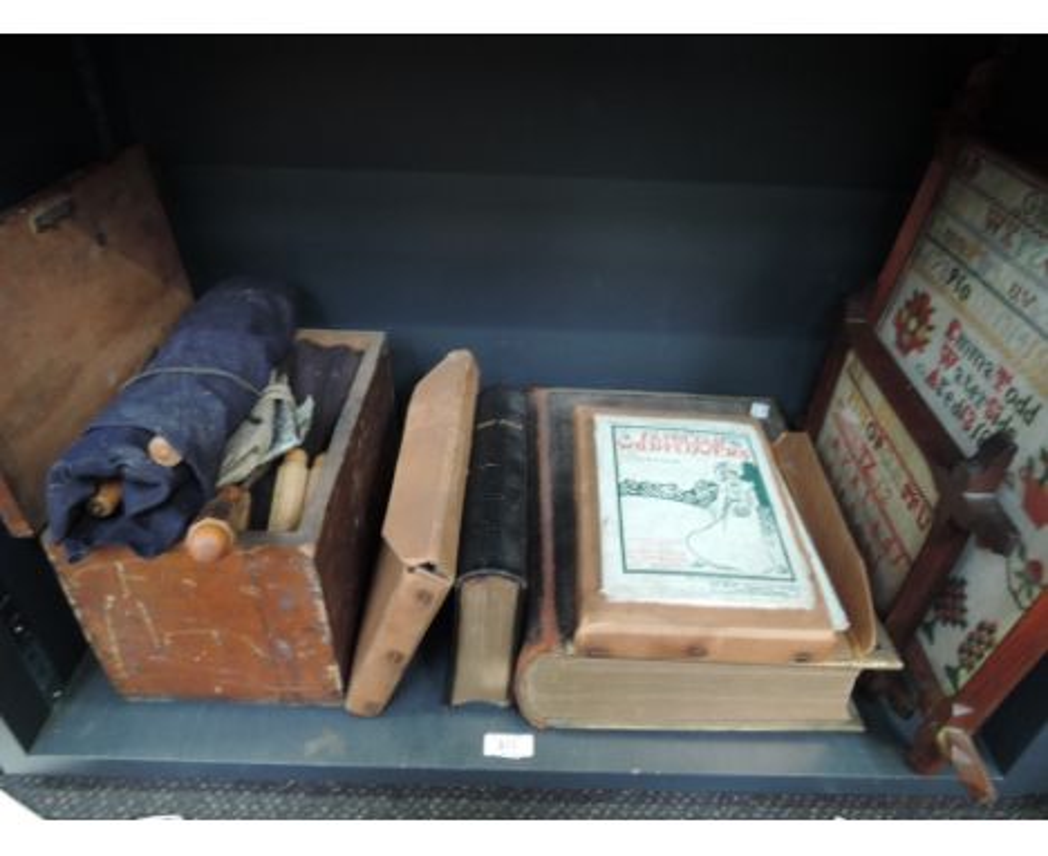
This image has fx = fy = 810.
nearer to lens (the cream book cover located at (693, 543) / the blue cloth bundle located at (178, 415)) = The blue cloth bundle
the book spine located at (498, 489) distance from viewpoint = 25.0 in
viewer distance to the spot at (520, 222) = 28.9 in
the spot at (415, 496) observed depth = 22.6 in
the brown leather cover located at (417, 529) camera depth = 21.6 in
